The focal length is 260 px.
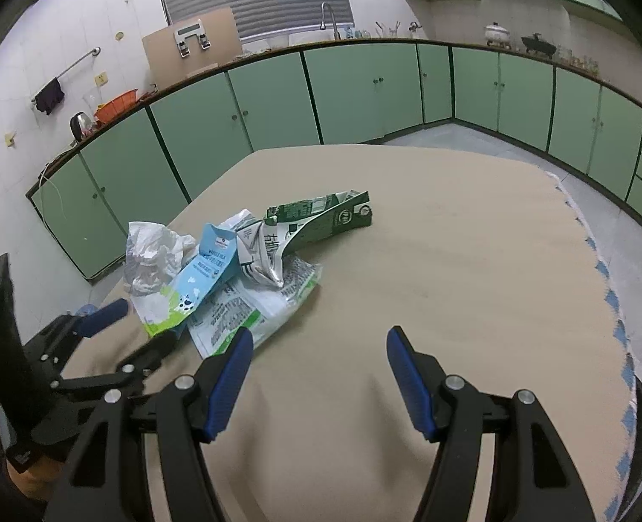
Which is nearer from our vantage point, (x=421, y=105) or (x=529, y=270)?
(x=529, y=270)

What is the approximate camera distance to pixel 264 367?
164 millimetres

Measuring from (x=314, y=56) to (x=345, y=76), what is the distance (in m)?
0.235

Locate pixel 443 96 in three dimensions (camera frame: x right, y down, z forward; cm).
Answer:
(102.6, -138.6, 169.3)

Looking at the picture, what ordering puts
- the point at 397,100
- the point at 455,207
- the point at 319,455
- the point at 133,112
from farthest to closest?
the point at 397,100, the point at 133,112, the point at 455,207, the point at 319,455

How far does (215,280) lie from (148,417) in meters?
0.145

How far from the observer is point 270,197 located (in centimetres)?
33.2

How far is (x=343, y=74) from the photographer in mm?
1283

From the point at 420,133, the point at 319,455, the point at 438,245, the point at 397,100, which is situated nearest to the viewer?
the point at 319,455

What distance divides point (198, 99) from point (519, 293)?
1436 mm

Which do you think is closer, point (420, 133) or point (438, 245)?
point (438, 245)

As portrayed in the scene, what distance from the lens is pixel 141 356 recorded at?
0.130 metres

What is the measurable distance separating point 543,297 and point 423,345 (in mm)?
113

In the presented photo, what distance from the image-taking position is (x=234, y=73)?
3.384 ft

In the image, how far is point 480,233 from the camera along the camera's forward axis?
21.3 centimetres

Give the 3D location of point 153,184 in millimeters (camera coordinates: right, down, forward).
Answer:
(-899, -415, 1154)

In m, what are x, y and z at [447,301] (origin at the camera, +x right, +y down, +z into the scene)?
(0.092, 0.029, 0.173)

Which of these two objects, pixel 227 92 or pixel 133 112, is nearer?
pixel 133 112

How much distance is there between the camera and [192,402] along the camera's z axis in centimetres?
6.9

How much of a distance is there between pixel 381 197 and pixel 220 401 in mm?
263

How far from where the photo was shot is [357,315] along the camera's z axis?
18.1 centimetres

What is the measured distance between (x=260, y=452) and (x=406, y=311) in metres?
0.135

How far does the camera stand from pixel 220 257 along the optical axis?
8.30 inches
